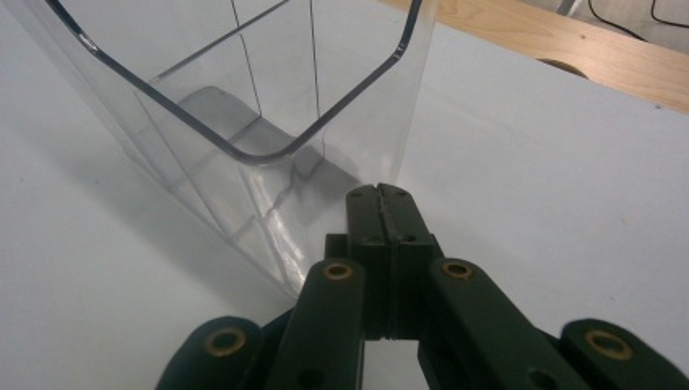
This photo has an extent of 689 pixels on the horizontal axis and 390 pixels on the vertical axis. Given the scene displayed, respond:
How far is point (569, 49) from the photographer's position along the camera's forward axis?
25.2cm

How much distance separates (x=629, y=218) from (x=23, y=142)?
0.957 ft

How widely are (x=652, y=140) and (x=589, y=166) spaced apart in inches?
1.67

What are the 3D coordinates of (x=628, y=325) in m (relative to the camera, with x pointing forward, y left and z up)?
(0.129, -0.105, -0.048)

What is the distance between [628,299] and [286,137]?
16.2 centimetres

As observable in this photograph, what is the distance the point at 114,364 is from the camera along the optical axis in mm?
122

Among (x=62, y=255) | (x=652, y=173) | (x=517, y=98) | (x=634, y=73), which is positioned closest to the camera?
(x=62, y=255)

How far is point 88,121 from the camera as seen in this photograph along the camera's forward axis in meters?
0.186

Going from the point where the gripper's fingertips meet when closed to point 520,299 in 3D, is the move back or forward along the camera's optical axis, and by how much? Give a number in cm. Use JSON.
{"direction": "forward", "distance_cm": 2.2}

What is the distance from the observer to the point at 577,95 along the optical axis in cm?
19.7

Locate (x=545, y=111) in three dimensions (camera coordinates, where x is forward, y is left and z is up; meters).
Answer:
(0.190, -0.109, 0.045)

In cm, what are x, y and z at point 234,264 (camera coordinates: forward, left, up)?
(14.2, 4.4, -2.8)

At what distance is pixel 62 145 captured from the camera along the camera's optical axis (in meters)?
0.177

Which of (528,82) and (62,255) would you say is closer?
(62,255)

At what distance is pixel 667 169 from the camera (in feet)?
0.553

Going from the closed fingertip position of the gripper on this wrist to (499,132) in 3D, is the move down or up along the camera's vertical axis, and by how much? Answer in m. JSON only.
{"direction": "up", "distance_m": 0.039}

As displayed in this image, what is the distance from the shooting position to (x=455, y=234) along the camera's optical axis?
15.0 cm

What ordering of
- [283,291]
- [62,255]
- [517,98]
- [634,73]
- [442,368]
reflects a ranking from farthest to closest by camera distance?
1. [634,73]
2. [517,98]
3. [62,255]
4. [283,291]
5. [442,368]

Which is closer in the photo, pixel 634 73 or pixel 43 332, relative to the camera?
pixel 43 332

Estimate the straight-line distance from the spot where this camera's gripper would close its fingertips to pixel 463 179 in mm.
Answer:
72

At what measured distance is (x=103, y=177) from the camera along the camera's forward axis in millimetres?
166

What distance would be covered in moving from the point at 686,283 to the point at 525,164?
0.246 feet

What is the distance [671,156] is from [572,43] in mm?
124

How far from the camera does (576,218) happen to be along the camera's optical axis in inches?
6.06

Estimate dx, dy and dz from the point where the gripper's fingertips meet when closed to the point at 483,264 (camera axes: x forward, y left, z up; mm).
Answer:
(30, -48, -22)

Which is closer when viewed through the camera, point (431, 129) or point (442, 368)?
point (442, 368)

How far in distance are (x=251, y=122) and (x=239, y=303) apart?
96mm
